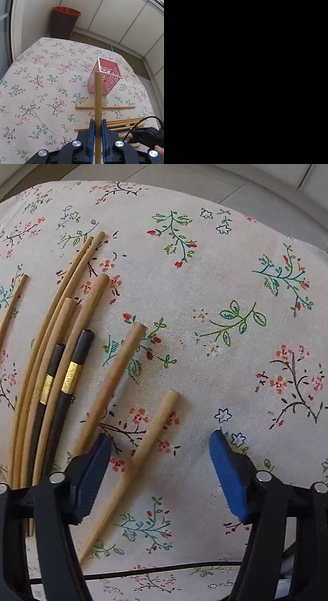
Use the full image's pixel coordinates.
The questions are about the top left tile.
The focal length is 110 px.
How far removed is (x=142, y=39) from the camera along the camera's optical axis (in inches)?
43.99

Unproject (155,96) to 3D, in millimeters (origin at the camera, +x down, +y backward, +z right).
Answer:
(131, -945, 763)

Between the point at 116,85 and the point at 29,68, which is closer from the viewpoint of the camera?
the point at 29,68

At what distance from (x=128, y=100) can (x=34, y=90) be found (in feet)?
1.16

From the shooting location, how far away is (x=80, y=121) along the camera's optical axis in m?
0.30

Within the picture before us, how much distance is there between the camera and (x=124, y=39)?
1182mm

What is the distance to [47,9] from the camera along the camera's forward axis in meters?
0.74

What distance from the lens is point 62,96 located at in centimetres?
33.8

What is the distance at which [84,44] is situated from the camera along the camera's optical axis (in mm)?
552

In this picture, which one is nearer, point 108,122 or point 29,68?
point 108,122

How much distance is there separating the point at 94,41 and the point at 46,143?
46.65 inches

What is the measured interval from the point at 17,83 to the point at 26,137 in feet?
0.58

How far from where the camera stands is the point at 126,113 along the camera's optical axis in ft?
1.20

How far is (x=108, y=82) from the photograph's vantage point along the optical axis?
13.49 inches

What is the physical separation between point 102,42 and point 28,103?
117.8 centimetres

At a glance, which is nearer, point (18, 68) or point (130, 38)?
point (18, 68)

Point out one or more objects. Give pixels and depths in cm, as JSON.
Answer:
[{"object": "pink perforated holder", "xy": [105, 79], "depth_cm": 33.3}, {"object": "brown bin", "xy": [64, 22], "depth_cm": 86.8}]

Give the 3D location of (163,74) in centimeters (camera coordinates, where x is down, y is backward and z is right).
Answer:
(-10.6, -87.2, 80.9)
